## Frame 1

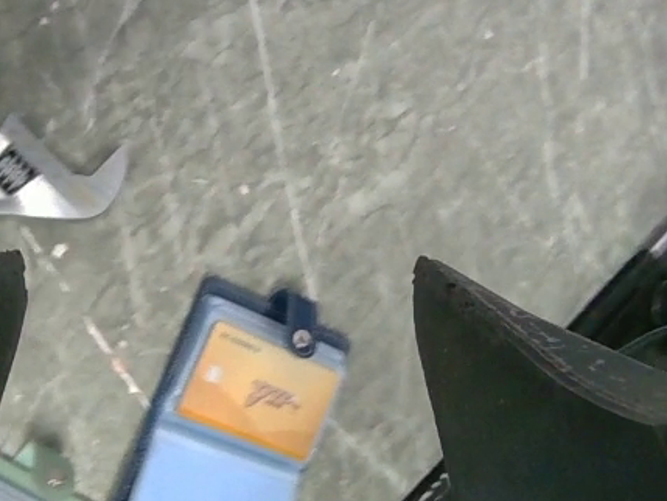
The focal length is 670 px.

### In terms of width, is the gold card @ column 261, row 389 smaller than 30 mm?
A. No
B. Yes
A

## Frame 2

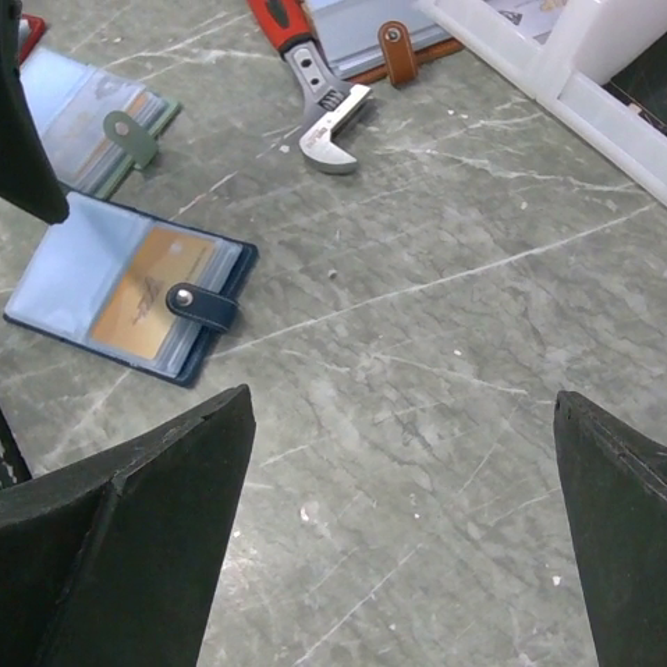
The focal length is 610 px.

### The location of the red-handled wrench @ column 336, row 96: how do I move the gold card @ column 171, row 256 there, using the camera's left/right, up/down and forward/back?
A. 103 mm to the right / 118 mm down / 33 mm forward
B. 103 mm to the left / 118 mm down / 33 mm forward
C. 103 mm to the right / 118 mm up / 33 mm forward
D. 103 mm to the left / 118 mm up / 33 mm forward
C

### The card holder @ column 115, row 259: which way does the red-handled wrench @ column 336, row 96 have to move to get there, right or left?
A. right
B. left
B

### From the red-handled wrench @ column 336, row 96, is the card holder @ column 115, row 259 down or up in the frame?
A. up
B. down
B

